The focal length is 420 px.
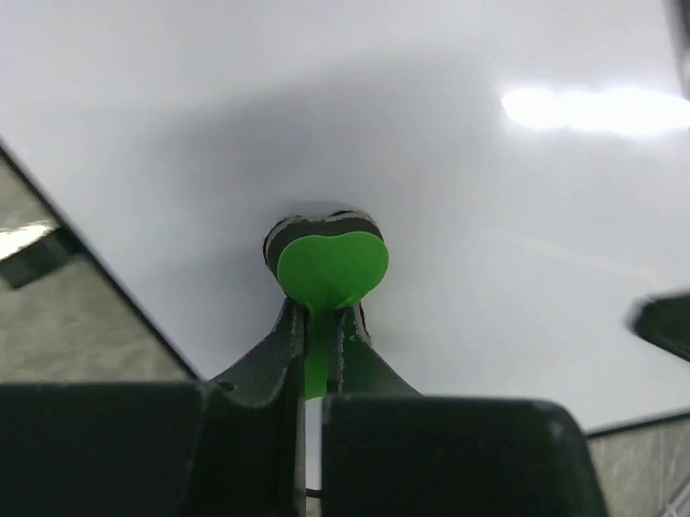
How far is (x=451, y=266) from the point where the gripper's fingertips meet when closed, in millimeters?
47

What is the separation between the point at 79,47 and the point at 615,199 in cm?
17.7

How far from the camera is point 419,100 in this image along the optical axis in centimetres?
12.4

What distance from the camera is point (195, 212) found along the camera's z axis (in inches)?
6.16

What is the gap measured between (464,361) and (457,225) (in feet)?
0.19

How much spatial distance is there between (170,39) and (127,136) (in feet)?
0.12

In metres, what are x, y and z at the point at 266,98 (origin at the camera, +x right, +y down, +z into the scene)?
(-0.024, -0.051, 0.131)

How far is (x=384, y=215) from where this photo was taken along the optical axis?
14.3cm

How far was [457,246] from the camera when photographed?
0.479ft

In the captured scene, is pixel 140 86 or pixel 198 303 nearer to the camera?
pixel 140 86

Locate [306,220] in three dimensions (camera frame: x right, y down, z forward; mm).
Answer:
(-11, -13, 131)

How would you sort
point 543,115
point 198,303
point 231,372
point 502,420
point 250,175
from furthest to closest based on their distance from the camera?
point 198,303, point 250,175, point 543,115, point 231,372, point 502,420

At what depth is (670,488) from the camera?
0.49m

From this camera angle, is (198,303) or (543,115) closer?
(543,115)

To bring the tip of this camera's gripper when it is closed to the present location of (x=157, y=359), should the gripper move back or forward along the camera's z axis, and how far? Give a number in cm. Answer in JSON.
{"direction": "forward", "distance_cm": 5.4}

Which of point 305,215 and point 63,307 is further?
point 63,307

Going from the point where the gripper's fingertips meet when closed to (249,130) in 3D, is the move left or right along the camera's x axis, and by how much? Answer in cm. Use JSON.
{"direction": "left", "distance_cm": 2.5}

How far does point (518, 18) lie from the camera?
0.361 feet

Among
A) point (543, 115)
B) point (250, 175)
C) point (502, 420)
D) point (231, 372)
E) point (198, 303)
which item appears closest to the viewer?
point (502, 420)

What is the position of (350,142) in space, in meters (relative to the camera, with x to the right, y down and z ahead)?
(0.002, -0.037, 0.132)

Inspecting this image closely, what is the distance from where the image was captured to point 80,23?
0.13 meters

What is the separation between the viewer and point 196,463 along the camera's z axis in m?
0.03

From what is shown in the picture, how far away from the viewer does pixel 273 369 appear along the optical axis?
0.09 m

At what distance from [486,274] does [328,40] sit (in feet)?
0.30

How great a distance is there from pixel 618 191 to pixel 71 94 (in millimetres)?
181

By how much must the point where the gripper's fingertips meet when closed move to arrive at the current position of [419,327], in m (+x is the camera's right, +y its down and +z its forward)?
(0.035, 0.008, 0.013)

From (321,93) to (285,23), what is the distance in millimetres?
22
